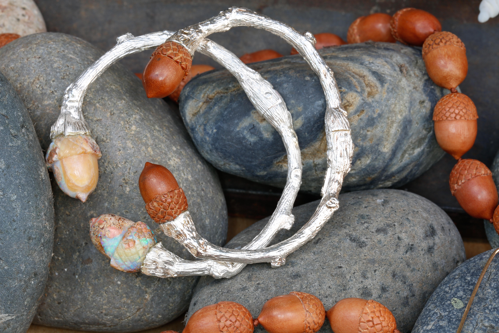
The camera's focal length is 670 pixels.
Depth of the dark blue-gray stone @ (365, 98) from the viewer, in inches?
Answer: 7.6 inches
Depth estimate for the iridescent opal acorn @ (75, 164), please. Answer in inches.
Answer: 6.8 inches
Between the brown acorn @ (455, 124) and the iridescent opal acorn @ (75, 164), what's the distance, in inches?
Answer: 4.2 inches
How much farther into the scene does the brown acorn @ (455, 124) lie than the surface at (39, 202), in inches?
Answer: 1.0 inches
